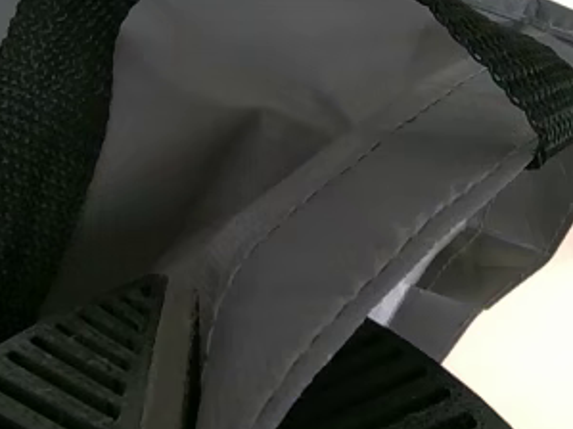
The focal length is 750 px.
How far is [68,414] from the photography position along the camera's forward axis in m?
0.095

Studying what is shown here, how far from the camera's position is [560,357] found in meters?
0.472

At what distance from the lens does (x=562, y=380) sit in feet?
1.529

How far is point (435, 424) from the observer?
0.093 metres

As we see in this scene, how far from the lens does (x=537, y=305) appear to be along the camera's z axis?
1.576ft
